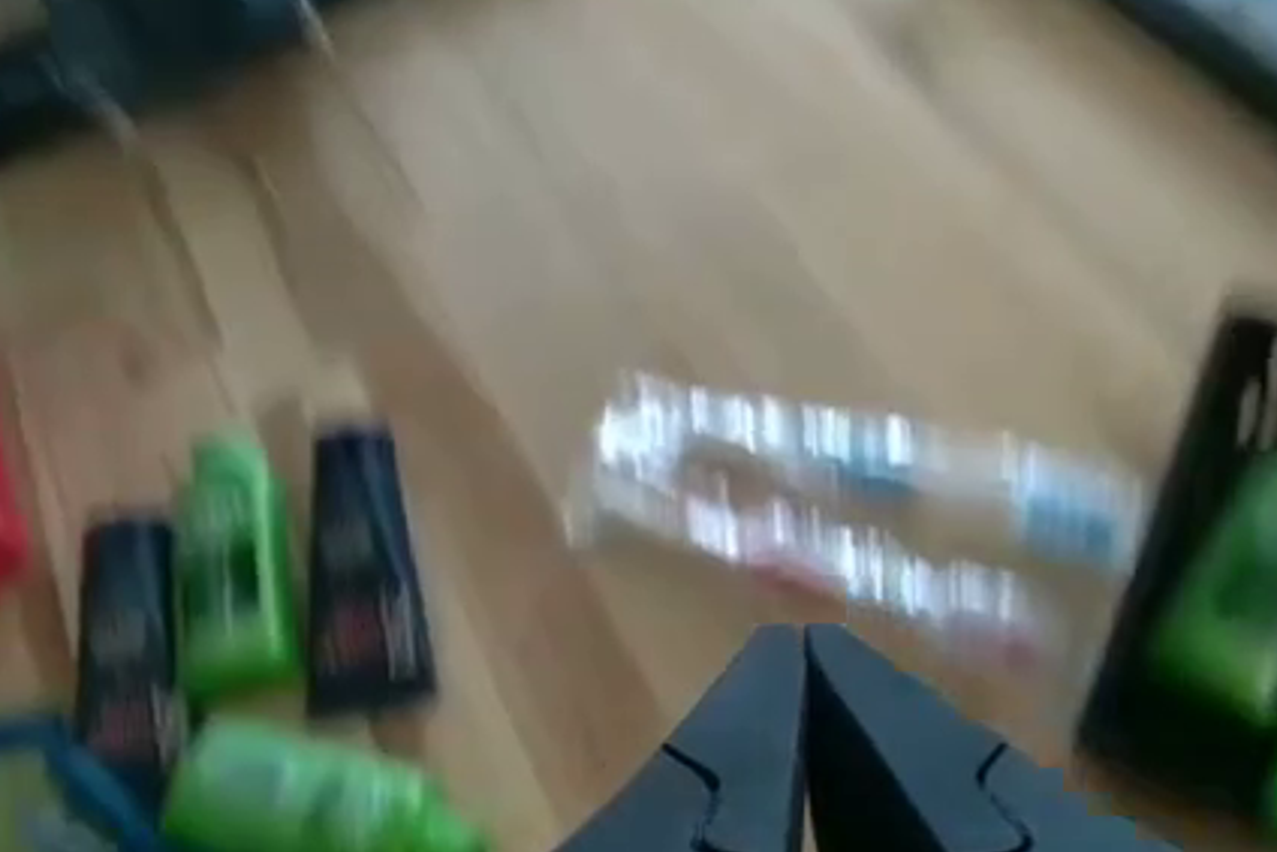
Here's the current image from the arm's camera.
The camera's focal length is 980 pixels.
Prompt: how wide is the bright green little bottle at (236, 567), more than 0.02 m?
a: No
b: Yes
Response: b

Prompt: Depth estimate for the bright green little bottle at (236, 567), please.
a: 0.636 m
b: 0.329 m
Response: b

